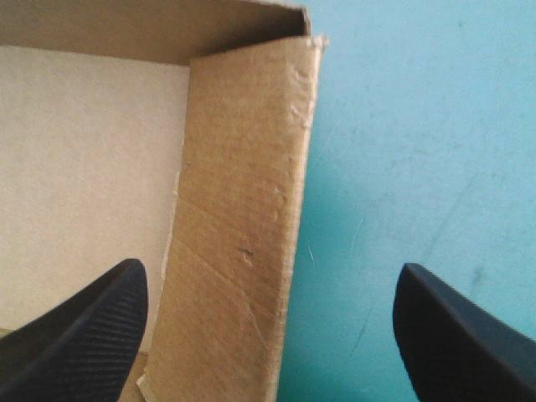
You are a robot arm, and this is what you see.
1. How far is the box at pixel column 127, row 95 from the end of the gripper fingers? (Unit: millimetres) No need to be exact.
154
